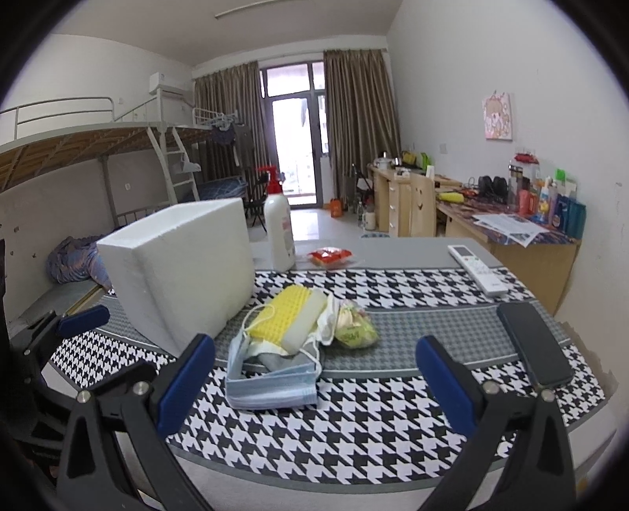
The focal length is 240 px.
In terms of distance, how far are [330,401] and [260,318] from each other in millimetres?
135

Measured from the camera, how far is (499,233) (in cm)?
56.5

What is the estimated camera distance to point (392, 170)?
8.043 feet

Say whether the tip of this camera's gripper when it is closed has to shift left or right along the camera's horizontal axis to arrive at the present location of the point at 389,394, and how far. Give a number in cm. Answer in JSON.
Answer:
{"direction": "right", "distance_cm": 7.2}

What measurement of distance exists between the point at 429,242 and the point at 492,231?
0.274m

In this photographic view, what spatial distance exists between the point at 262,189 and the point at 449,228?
2939 mm

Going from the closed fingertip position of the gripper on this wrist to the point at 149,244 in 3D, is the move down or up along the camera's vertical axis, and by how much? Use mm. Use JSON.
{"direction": "up", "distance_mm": 59}

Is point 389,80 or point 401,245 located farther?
point 389,80

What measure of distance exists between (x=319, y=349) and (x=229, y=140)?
3.205 m

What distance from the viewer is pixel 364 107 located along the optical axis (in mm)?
3069

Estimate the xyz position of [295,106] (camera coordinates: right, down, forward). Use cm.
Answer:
(-34.1, -267.2, 333.8)

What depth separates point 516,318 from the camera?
0.247 m

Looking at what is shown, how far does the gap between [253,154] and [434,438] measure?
13.395 ft

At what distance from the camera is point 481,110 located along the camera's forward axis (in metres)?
1.061

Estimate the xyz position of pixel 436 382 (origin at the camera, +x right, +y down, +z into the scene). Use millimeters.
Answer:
(50, 48, 83)

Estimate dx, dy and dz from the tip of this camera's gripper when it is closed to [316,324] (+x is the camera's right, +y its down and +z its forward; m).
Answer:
(0.000, 0.033, 0.158)

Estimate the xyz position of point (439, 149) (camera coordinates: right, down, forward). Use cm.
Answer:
(120.9, -115.4, 192.5)

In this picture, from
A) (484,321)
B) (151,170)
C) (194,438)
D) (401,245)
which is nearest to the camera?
(194,438)

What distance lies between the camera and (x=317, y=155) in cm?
366.7

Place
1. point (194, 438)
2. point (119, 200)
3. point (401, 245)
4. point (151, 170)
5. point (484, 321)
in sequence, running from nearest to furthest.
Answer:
point (194, 438), point (484, 321), point (401, 245), point (119, 200), point (151, 170)

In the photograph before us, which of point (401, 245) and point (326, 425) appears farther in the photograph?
point (401, 245)

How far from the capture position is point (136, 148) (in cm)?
205.3

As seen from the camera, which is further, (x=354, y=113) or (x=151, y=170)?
(x=354, y=113)

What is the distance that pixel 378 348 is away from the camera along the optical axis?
26.8 centimetres

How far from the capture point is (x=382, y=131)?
10.555 feet

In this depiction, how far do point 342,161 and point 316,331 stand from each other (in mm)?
3677

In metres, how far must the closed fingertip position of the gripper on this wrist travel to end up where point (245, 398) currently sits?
0.122
